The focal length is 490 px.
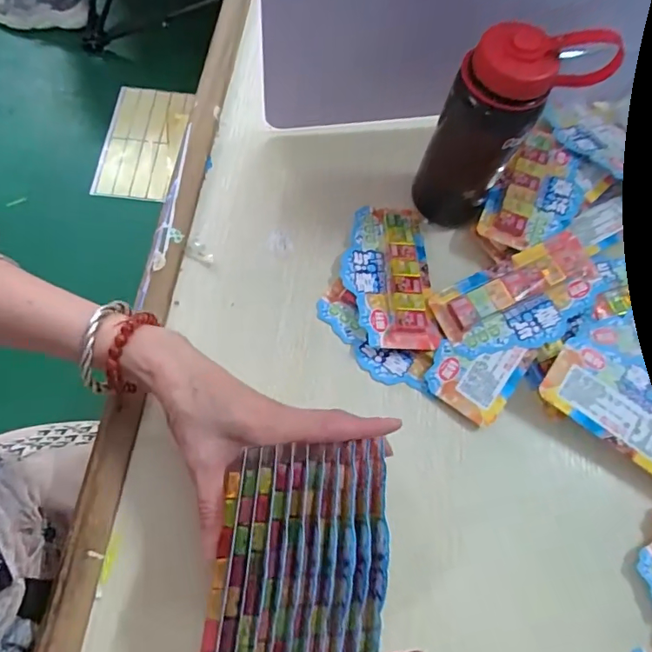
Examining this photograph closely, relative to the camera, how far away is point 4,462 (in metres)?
0.377

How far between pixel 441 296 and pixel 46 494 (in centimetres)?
35.8

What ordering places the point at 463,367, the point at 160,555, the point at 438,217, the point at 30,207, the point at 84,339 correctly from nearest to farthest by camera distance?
the point at 84,339, the point at 160,555, the point at 463,367, the point at 438,217, the point at 30,207

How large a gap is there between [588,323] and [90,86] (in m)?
1.373

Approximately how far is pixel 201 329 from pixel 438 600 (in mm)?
280

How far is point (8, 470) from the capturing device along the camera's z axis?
1.224 ft

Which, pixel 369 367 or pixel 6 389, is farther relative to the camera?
pixel 6 389

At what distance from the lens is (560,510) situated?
0.384 m

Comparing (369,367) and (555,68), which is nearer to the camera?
(555,68)

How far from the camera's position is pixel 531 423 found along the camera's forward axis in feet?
1.314

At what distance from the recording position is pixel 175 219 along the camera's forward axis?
1.422ft

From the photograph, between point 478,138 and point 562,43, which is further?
point 478,138

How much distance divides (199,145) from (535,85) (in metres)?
0.294

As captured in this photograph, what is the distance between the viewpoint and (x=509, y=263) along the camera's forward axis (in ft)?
1.381

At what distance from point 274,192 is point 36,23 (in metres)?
1.370

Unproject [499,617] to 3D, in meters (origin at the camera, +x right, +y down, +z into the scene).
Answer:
(0.129, 0.217, 0.364)

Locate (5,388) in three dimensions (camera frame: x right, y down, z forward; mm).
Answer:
(-333, 65, 508)

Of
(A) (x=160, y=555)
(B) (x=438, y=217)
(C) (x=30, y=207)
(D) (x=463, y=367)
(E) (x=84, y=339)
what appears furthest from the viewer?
(C) (x=30, y=207)

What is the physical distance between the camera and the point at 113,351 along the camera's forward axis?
0.308 metres

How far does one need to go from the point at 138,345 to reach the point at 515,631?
0.338m

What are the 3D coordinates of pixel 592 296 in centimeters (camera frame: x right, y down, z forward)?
(22.7, -2.5, 41.6)

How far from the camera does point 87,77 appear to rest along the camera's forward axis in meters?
1.312

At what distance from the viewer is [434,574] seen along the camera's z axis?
373 mm
